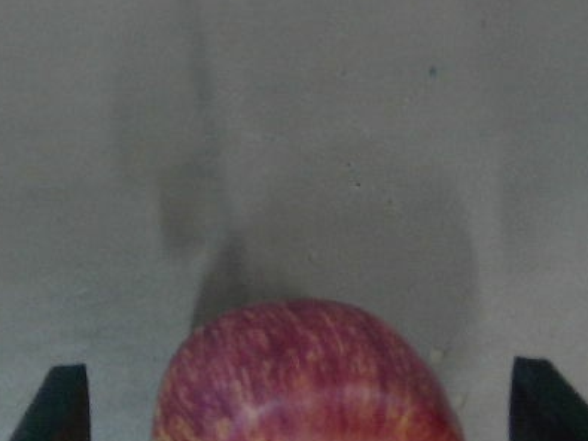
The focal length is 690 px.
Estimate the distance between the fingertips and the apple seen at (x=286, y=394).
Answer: 0.033 meters.
